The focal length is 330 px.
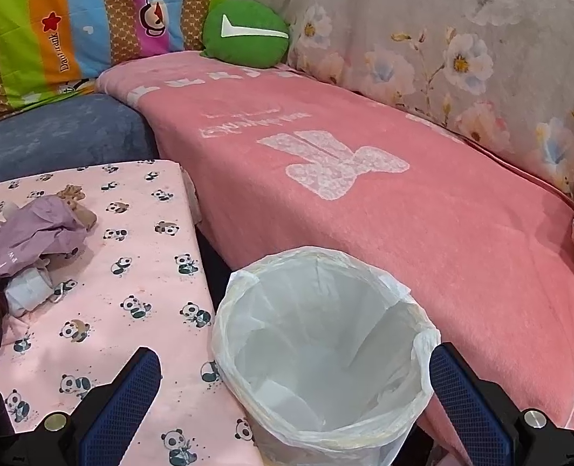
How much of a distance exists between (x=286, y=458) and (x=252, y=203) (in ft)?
1.260

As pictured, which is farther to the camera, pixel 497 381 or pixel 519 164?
pixel 519 164

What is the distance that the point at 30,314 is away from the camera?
11.60 inches

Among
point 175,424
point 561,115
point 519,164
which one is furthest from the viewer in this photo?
point 519,164

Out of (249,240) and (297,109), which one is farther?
(297,109)

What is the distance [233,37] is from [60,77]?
0.651m

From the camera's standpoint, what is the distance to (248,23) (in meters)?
1.118

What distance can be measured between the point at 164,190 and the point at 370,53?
83.0cm

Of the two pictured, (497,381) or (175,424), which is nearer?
(175,424)

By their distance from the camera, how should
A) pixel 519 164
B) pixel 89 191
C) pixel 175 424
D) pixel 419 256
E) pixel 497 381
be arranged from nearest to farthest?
pixel 175 424
pixel 497 381
pixel 419 256
pixel 89 191
pixel 519 164

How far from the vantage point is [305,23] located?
106.6 cm

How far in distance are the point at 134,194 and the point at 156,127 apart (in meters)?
0.324

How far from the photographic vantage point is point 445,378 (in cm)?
9.3

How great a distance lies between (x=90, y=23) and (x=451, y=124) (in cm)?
118.0

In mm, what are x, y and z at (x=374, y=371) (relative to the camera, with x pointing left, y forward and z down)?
(-123, 430, 194)

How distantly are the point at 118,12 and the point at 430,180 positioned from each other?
1077 millimetres

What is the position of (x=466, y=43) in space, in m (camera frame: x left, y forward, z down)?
(-0.486, 0.721, -0.537)

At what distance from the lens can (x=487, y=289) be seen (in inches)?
15.44

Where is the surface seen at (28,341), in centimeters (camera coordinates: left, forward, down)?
(28.3, 26.9, 11.1)

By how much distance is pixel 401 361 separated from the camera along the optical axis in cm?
37.2

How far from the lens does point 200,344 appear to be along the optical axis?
12.46 inches

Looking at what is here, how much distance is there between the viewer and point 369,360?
1.456 ft

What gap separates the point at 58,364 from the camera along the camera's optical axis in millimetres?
261
